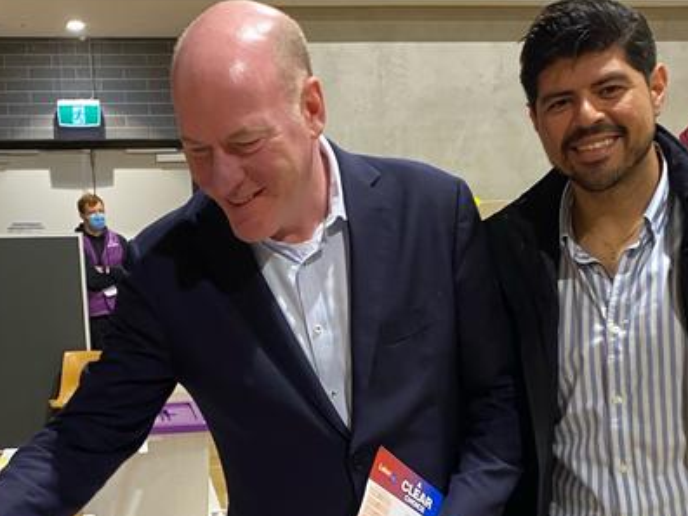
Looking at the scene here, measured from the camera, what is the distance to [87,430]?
117 cm

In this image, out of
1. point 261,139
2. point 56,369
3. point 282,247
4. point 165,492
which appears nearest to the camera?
point 261,139

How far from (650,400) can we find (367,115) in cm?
529

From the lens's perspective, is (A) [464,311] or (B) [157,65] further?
(B) [157,65]

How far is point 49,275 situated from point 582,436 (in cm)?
397

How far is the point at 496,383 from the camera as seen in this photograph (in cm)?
120

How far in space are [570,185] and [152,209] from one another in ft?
20.9

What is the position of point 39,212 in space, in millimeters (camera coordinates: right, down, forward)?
(-2651, -393, 7168)

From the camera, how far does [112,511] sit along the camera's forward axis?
2.16 metres

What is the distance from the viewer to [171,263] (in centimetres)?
115

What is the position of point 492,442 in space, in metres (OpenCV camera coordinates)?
(0.21, 0.26, 1.18)

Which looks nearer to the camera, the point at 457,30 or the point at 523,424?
the point at 523,424

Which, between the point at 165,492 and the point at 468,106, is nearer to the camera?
the point at 165,492

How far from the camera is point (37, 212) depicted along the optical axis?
7.16 m

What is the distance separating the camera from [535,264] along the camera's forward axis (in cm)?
131

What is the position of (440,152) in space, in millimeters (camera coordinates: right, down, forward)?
(746, -822, 6500)

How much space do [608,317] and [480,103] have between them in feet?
17.6

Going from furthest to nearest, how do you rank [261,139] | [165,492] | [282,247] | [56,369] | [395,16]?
[395,16] > [56,369] > [165,492] > [282,247] > [261,139]

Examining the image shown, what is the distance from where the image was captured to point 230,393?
3.69 ft

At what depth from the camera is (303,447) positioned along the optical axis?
1.11 metres

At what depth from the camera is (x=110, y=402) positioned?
118 centimetres

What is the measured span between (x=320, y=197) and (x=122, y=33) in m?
6.21

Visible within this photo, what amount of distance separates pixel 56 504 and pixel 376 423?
45 centimetres
